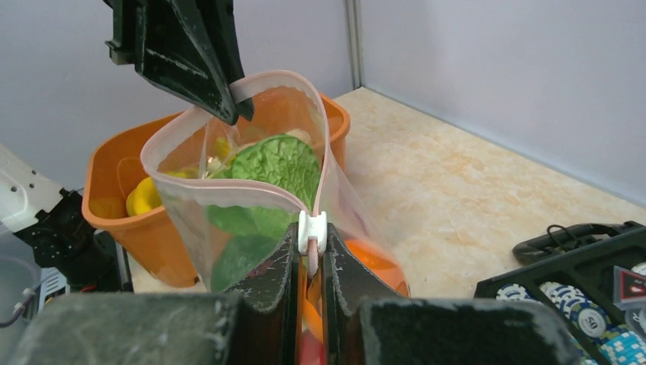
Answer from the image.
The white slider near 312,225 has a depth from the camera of twelve centimetres.
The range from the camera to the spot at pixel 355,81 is one hundred two centimetres.
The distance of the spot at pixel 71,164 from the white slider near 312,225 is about eighty-two centimetres.
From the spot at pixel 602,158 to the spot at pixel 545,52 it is twenty centimetres.
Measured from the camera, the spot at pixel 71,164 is seventy-two centimetres away.
